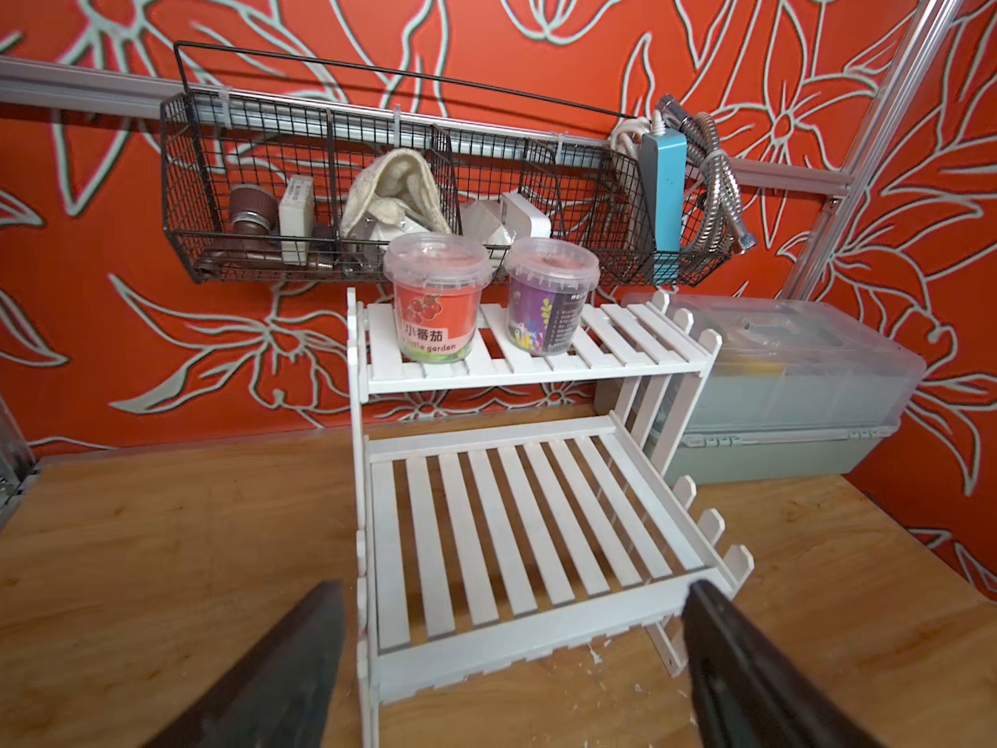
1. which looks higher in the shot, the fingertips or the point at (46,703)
the fingertips
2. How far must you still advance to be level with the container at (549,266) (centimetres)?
23.1 centimetres
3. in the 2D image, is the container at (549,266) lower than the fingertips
no
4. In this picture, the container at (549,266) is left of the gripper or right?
right
